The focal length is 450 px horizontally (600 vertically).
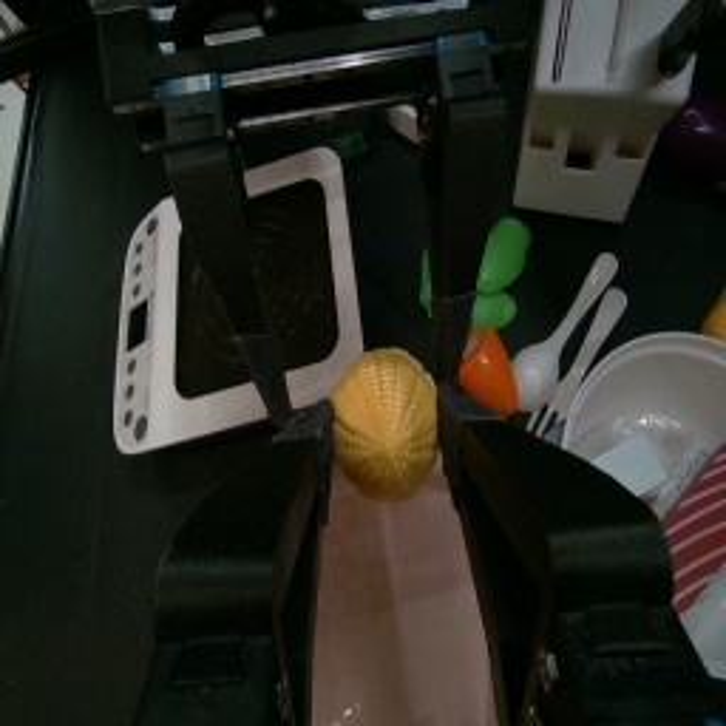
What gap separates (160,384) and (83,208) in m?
0.209

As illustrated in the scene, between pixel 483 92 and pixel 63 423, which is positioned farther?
pixel 63 423

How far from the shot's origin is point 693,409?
0.227 meters

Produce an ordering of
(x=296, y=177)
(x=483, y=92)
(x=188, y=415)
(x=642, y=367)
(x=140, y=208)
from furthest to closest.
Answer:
(x=140, y=208) → (x=296, y=177) → (x=188, y=415) → (x=642, y=367) → (x=483, y=92)

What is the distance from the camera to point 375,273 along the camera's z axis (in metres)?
0.328

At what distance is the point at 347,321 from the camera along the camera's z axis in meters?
0.279

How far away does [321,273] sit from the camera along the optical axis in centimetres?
29.6

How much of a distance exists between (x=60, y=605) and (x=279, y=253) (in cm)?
22.1

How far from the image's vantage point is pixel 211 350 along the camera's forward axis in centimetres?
29.5

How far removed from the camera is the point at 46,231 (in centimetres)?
40.6

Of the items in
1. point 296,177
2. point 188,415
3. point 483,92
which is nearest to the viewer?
point 483,92

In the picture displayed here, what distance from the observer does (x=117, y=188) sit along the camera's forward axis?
1.346ft

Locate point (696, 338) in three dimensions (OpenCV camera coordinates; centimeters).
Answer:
(16.1, -0.8, 21.5)

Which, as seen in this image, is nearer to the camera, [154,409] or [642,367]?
[642,367]

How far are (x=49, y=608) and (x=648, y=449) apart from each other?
358mm

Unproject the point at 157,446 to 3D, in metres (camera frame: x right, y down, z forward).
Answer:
(-0.130, 0.040, 0.278)

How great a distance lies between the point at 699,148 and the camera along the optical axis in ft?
0.931

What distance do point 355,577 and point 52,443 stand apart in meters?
0.240

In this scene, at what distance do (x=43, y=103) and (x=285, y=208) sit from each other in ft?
1.159

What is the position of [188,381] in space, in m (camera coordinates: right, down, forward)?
(-0.115, 0.010, 0.289)

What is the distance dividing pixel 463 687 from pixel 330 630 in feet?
0.246

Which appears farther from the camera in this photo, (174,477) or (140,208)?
(140,208)

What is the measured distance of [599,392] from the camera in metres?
0.229
